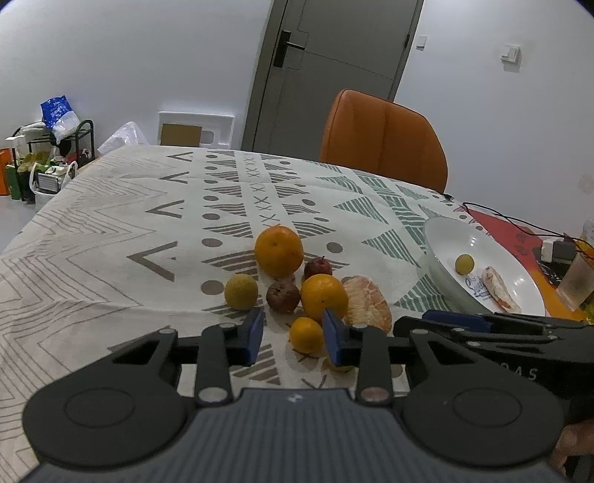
[request] What's the front-to-back distance from the point at 302,29 to the point at 387,64, relative to the camera?
[reply] Around 7.3 inches
[request] Say the depth of the point at 420,28.
[reply] Around 47.4 inches
[request] What's the as-the-crow-flies distance from the point at 420,28 to the point at 387,64?
[reply] Around 14.4 inches
[request] The point at 280,223 is how far from the camera?
[reply] Around 11.7 inches
[request] What's the depth of the point at 294,205 in this frame?
[reply] Around 13.6 inches
